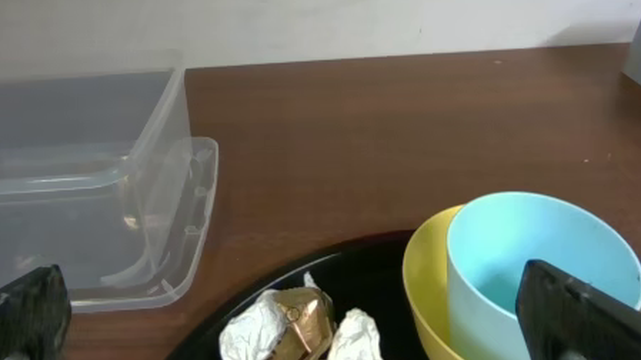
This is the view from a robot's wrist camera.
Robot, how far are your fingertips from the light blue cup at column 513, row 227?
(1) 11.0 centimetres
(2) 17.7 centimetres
2
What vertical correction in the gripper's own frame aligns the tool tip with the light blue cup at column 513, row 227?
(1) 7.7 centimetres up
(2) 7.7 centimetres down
2
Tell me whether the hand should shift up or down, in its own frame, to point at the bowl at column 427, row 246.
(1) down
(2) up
1
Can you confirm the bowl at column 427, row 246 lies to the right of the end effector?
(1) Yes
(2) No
1
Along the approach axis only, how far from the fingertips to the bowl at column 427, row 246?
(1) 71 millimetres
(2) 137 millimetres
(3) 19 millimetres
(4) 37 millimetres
2
